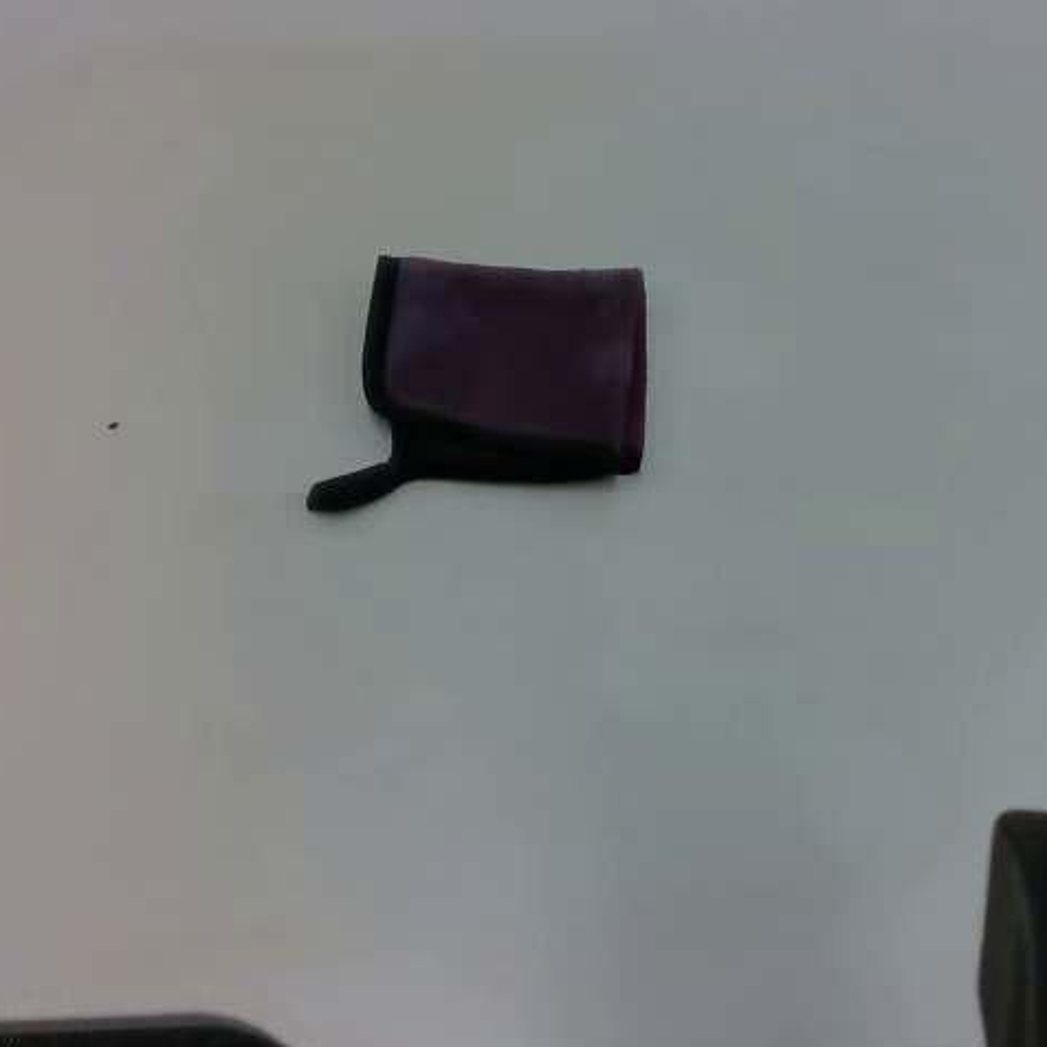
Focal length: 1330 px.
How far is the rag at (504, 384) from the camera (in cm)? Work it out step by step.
Actual size ≈ 11.9 cm
Endpoints: (364, 384), (645, 384)
Apparent size = 645 - 364 = 281 px
Depth = focal length · actual size / apparent size = 1330 · 11.9 / 281 = 56.3 cm
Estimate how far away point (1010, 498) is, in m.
0.572
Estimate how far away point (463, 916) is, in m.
0.465
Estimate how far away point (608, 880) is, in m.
0.474
